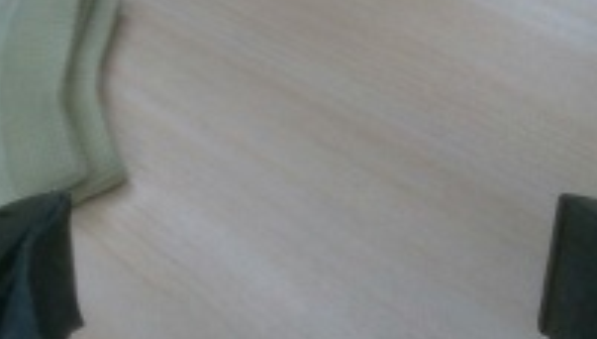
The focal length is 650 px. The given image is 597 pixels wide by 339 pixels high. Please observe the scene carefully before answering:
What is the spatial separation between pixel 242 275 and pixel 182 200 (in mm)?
25

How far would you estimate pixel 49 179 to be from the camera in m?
0.155

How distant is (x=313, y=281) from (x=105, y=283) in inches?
1.85

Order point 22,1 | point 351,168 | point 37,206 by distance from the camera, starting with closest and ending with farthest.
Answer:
point 37,206 → point 351,168 → point 22,1

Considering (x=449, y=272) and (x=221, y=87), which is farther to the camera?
(x=221, y=87)

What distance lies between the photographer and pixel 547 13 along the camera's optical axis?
0.188 m

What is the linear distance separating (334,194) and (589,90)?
0.241ft

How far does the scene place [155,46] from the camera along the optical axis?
183mm

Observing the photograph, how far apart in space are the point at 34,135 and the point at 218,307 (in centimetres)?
6.7

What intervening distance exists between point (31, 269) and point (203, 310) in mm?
67

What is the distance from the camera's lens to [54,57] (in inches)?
6.77

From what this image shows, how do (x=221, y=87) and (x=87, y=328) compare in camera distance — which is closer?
(x=87, y=328)

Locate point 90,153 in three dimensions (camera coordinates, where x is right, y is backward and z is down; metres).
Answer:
(-0.053, -0.162, -0.004)

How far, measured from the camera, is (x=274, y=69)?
0.584ft

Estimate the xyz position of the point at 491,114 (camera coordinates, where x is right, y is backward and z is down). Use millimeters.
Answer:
(49, -169, -14)

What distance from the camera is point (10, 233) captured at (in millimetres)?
78

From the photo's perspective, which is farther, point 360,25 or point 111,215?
point 360,25

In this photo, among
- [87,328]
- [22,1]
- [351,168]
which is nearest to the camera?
[87,328]

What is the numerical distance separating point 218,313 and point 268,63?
7.3 centimetres

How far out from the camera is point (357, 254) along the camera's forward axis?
0.483 feet

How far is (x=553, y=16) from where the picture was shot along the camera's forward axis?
0.188 m

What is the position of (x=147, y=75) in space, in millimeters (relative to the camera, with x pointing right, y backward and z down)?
(-42, -177, -26)

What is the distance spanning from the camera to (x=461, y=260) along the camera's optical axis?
0.147 meters
